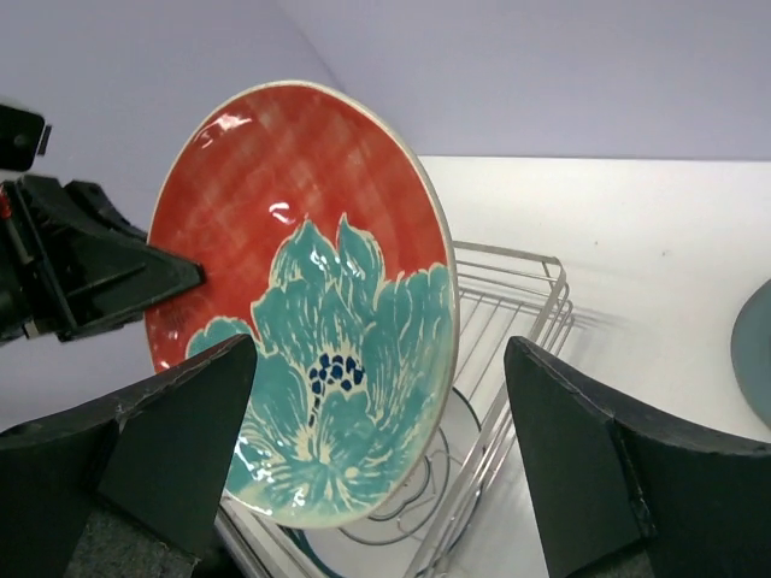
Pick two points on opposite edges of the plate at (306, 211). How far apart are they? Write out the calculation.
Actual span ≈ 20.3 cm
Opposite edges: (301, 82), (301, 528)
Span in the image = 528 − 82 = 446 px
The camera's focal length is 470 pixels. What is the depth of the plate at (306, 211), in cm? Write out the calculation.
Depth = focal length × actual span ÷ span in the image = 470 × 20.3 ÷ 446 = 21.4 cm
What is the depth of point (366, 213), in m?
0.207
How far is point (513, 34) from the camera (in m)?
0.588
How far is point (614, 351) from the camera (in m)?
0.502
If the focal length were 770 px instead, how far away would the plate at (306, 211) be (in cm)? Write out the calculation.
Depth = focal length × actual span ÷ span in the image = 770 × 20.3 ÷ 446 = 35.0 cm
